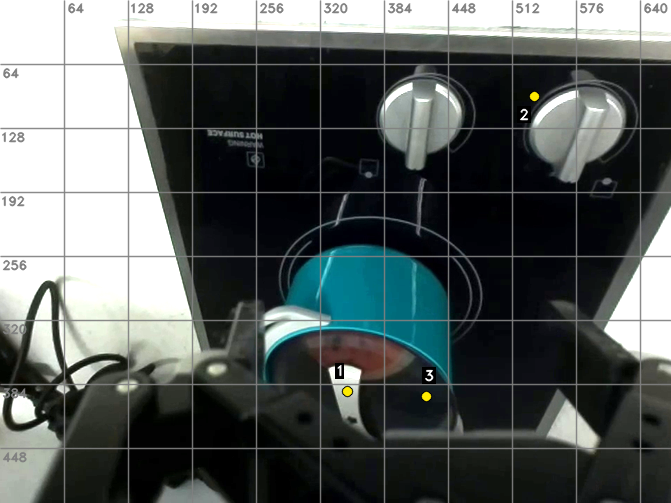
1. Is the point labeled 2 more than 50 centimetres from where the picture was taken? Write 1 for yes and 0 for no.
0
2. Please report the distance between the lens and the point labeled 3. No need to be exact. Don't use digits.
thirty centimetres
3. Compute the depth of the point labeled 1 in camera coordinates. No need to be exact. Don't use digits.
twenty-nine centimetres
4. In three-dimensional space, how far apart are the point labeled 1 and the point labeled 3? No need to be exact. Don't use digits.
five centimetres
